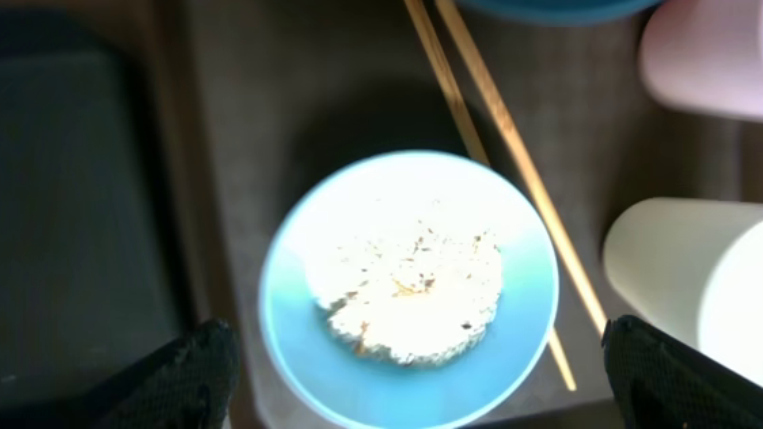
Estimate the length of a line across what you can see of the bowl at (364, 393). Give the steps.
Actual size ≈ 12.6 cm
Edges: (259, 289), (557, 289)
Size in pixels = 557 − 259 = 298 px
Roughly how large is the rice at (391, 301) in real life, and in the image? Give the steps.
Actual size ≈ 9.1 cm
Edges: (329, 327), (500, 258)
Size in pixels = √((500 − 329)² + (327 − 258)²) = 184 px
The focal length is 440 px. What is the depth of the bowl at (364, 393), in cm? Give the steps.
Distance = focal length × actual size / size in pixels = 440 × 12.6 / 298 = 18.6 cm
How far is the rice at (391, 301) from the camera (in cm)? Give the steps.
Distance = focal length × actual size / size in pixels = 440 × 9.1 / 184 = 21.8 cm
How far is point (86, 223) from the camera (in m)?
0.20
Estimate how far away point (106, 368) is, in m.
0.21
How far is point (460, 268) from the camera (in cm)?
21.8
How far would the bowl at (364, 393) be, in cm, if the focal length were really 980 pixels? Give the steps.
Distance = focal length × actual size / size in pixels = 980 × 12.6 / 298 = 41.4 cm
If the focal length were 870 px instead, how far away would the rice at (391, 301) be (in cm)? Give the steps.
Distance = focal length × actual size / size in pixels = 870 × 9.1 / 184 = 43.0 cm
